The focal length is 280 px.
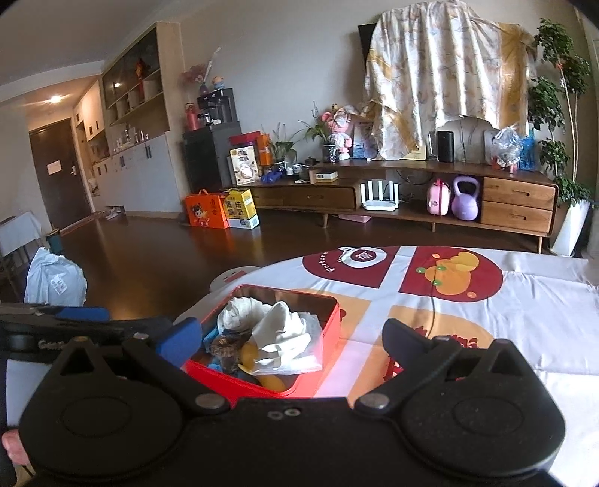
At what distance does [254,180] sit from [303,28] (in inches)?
54.20

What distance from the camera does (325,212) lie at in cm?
199.8

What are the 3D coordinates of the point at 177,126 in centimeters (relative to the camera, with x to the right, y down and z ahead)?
(-119.4, -133.2, 249.0)

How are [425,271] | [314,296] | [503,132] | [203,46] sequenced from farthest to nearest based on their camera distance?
[203,46] > [503,132] > [425,271] > [314,296]

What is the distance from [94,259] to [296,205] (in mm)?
2114

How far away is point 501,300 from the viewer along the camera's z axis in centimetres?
40.3

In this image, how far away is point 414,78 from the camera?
1.41m

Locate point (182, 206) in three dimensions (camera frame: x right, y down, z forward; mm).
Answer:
(-1186, -527, 2812)

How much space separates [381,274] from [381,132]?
1489 mm

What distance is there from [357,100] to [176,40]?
85.02 inches

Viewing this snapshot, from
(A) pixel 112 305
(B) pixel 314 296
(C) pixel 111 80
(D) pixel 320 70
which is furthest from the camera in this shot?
(C) pixel 111 80

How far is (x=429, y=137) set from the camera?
5.242ft

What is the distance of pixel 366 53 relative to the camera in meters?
1.49

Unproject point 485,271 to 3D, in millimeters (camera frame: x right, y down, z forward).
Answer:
(406, 34, 490)

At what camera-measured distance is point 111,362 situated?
0.235ft

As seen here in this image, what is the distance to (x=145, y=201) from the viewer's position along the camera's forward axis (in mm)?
3191

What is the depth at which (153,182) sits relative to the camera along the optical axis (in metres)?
2.93

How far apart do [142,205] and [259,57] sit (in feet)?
7.89

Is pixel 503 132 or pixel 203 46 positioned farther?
pixel 203 46

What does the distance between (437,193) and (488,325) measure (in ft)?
4.53

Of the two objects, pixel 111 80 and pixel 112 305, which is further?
pixel 111 80

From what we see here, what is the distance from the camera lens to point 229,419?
5.0 centimetres

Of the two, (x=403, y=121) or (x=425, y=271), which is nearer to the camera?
(x=425, y=271)
